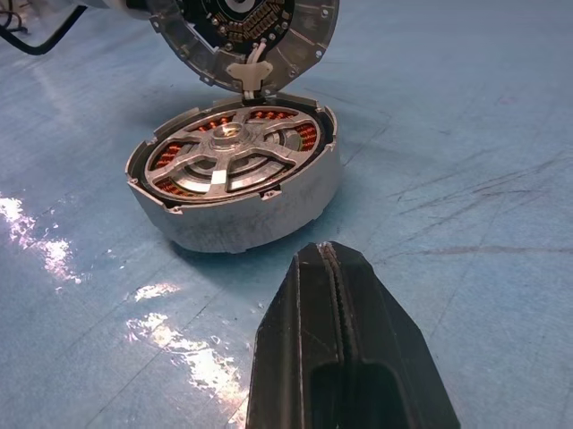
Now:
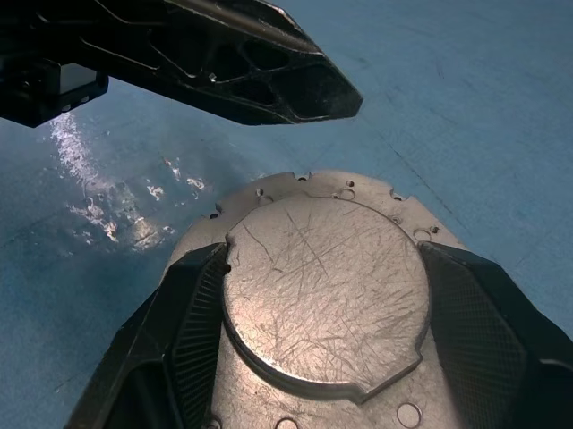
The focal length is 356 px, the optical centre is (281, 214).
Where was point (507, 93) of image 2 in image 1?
[377, 40]
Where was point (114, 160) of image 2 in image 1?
[114, 152]
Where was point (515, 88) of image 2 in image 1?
[383, 37]
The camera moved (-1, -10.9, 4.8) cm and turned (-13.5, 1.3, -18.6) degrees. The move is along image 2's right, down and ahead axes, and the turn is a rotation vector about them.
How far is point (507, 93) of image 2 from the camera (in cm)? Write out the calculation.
In image 1: (377, 40)
Lens distortion: small
Corrected for the turn = (377, 40) rotated by (13.5, -1.3, 18.6) degrees = (454, -29)
Shift in y = -29 - 93 = -122 px
Pixels from centre = -29 - 214 = -243 px
Depth = (focal length * move down - pixels from centre * move ahead) / shift = (356 * (-10.9) - (-243) * 4.8) / (-122) = (-3880.4 - (-1166.4)) / (-122) = -2714 / (-122) = 22.2 cm
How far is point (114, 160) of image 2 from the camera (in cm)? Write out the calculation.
In image 1: (114, 152)
Lens distortion: small
Corrected for the turn = (114, 152) rotated by (13.5, -1.3, 18.6) degrees = (134, 1)
Shift in y = 1 - 160 = -159 px
Pixels from centre = 1 - 214 = -213 px
Depth = (focal length * move down - pixels from centre * move ahead) / shift = (356 * (-10.9) - (-213) * 4.8) / (-159) = (-3880.4 - (-1022.4)) / (-159) = -2858 / (-159) = 18.0 cm
